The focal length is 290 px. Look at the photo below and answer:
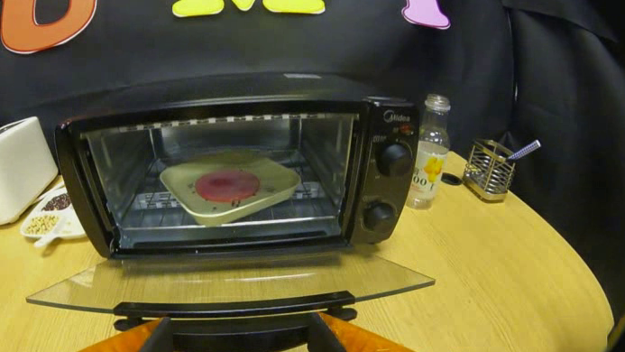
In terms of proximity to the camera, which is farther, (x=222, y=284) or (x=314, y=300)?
(x=222, y=284)

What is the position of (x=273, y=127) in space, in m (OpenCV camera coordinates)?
(-0.069, -0.102, 0.527)

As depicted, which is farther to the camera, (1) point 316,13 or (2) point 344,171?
(1) point 316,13

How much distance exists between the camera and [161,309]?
129 mm

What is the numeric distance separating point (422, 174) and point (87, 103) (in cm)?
68.1

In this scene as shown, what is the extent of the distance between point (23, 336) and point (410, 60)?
3.190 ft

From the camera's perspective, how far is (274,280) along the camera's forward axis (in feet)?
0.95

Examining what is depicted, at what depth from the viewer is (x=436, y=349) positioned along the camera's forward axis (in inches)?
8.58

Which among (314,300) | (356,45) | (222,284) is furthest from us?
(356,45)

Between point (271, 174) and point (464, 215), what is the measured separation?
333 mm

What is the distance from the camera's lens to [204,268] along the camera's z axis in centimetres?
29.2

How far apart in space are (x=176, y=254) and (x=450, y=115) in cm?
85.9

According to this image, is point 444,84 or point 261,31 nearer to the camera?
point 261,31

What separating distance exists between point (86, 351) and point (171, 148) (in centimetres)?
43.6

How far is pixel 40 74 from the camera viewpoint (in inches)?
15.39

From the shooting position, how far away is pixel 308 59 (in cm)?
62.7

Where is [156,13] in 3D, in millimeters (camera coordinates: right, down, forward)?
(-300, -410, 460)

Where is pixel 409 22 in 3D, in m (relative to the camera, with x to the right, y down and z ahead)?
(0.290, -0.469, 0.650)

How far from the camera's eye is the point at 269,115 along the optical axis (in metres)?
0.24

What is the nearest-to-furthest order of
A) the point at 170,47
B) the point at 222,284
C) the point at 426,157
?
the point at 222,284 < the point at 426,157 < the point at 170,47

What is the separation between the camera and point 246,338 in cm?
12.1

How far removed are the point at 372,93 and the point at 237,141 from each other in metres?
0.31

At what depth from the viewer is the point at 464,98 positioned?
803 mm
